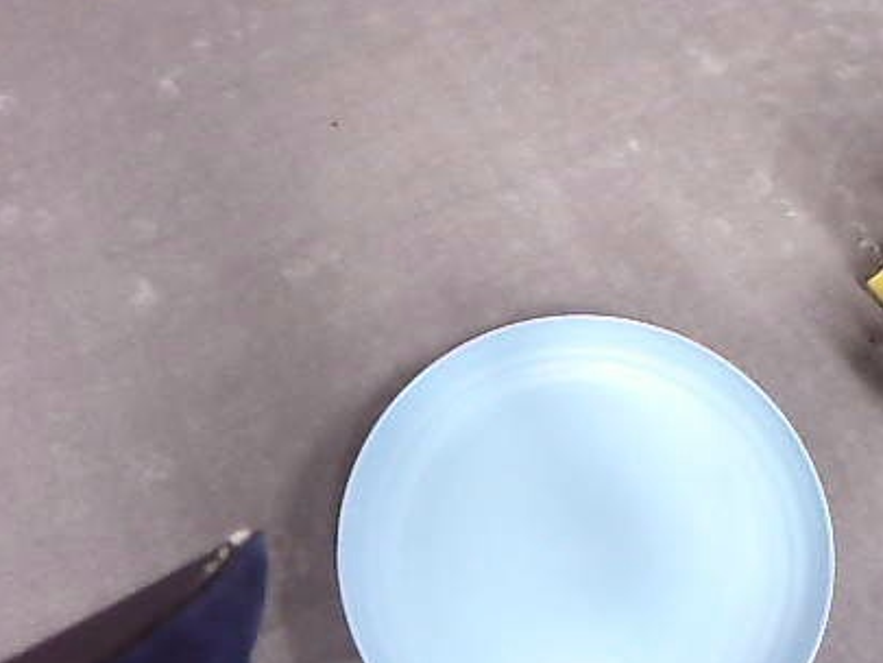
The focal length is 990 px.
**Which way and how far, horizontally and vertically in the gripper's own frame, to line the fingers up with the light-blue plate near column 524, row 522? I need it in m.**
0.027 to the left / 0.142 down

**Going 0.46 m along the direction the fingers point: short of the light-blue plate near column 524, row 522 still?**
no

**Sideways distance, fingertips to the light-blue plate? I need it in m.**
0.027 to the left

